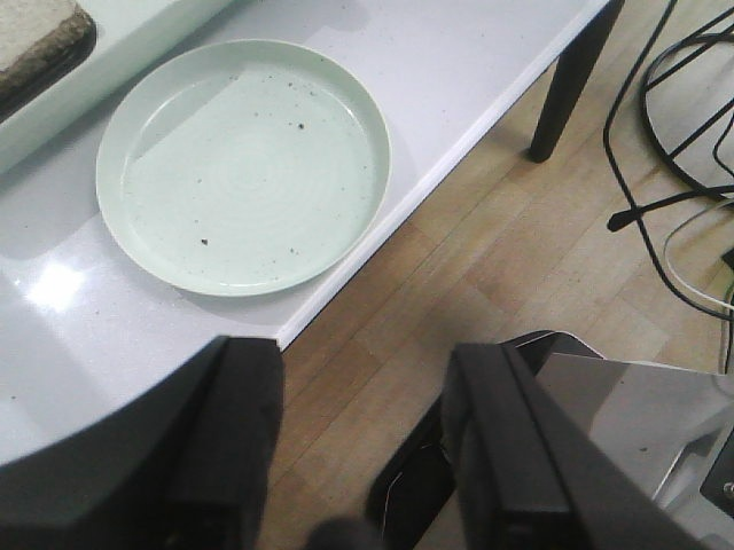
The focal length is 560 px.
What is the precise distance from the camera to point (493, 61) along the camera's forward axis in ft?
1.333

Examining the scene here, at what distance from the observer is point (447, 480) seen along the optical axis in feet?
2.980

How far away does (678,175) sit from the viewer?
120.6 cm

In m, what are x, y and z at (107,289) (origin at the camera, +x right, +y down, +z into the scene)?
(-0.159, 0.024, 0.345)

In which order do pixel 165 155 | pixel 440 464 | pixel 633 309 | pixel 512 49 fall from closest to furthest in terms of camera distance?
pixel 165 155, pixel 512 49, pixel 440 464, pixel 633 309

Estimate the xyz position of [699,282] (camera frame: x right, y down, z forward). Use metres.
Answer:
(0.662, 0.066, 1.135)

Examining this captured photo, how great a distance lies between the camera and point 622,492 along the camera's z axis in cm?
7.3

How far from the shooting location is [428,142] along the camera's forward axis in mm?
382

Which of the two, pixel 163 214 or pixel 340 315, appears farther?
pixel 340 315

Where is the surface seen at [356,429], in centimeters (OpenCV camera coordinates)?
(-2.2, 33.6, 105.6)

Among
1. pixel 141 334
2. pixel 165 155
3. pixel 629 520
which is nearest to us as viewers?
pixel 629 520

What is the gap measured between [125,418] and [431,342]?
3.458 ft

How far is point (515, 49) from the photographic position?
410 mm

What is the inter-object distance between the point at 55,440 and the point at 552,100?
94.2cm

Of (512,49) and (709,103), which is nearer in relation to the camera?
(512,49)

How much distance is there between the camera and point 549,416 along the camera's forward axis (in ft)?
0.293

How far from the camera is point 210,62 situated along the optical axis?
38.8cm

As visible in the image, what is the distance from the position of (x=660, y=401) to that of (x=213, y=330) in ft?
1.568

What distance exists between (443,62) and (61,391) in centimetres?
32.5

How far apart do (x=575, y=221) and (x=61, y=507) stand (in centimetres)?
121.3

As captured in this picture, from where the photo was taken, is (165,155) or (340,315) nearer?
(165,155)

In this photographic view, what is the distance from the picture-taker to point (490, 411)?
0.295 ft

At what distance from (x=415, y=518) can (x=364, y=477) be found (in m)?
0.161
